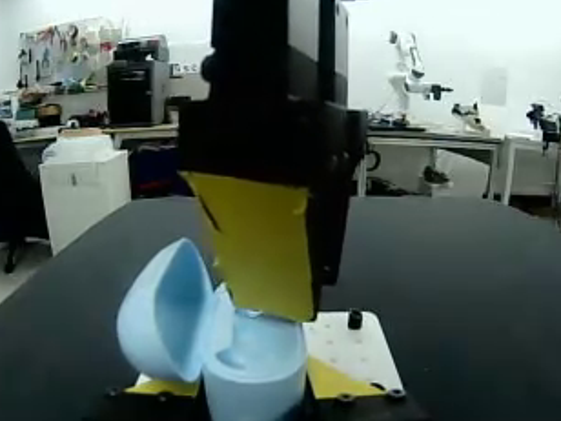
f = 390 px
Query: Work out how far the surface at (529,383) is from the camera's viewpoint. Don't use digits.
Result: Two hundred two millimetres
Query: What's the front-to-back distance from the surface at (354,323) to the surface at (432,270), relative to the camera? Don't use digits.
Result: One hundred eleven millimetres
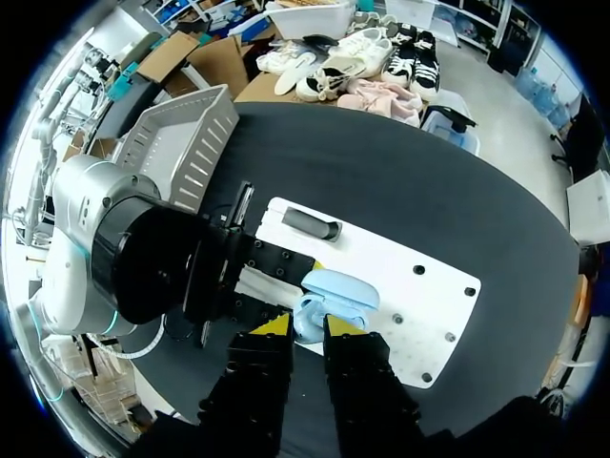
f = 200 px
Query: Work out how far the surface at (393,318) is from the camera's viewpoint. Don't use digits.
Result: Two hundred three millimetres
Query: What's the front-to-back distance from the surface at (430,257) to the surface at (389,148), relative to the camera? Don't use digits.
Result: Thirty-six millimetres
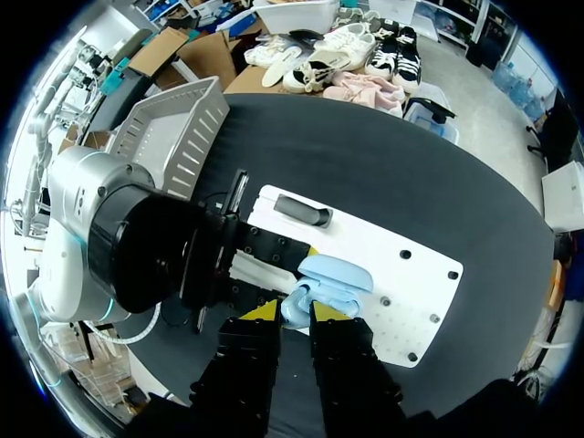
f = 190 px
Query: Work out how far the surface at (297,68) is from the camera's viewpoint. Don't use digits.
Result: Four hundred sixty-seven millimetres
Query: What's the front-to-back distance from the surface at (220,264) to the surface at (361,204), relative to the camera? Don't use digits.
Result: One hundred four millimetres
